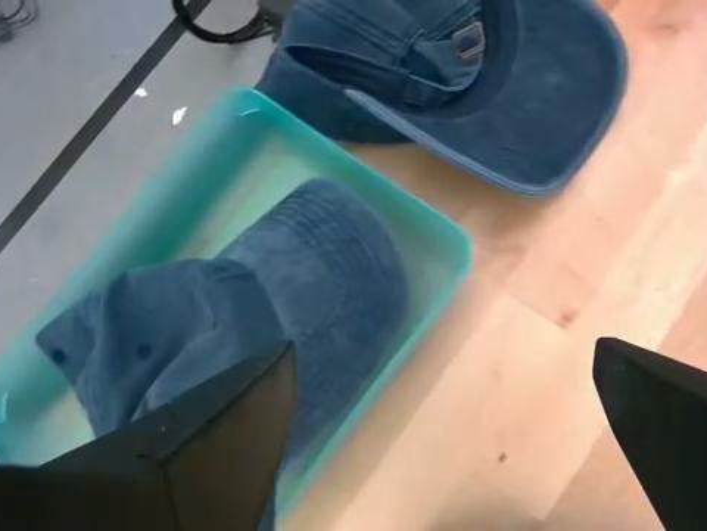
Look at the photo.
Query: Distance the end effector must still advance to come level with the teal tray seen at <429, 238> in m? Round it.
Result: 0.17 m
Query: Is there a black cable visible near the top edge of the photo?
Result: Yes, there is.
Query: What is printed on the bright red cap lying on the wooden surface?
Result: The cap there is blue, not red.
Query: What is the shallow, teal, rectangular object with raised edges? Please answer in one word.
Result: Tray
